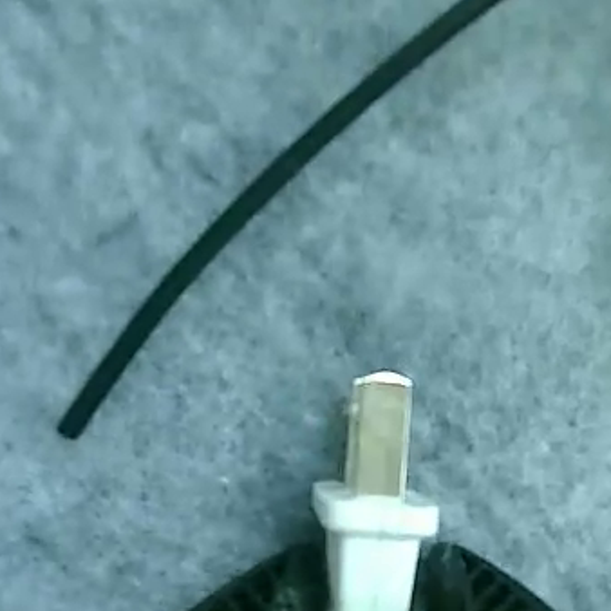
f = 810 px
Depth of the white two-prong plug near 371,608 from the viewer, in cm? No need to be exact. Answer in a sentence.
From the viewpoint of this photo, the white two-prong plug near 371,608 is 11 centimeters away.

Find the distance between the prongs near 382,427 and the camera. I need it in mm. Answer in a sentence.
From where the picture was taken, the prongs near 382,427 is about 106 millimeters away.

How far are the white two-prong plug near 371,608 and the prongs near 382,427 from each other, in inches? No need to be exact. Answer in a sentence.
A string stretched from the white two-prong plug near 371,608 to the prongs near 382,427 would measure 1 inch.

